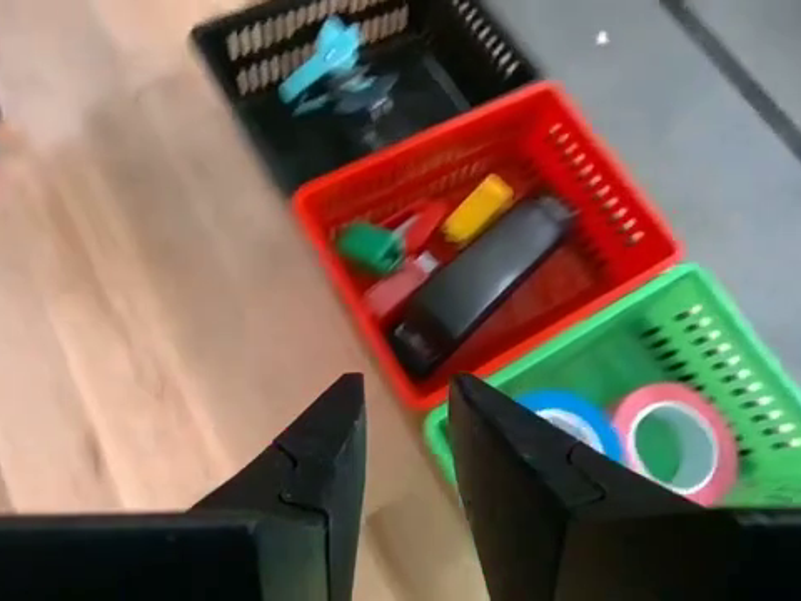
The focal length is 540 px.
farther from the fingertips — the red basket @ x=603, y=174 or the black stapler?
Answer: red basket
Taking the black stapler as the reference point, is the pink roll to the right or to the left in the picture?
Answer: right
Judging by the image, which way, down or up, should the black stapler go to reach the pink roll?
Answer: down
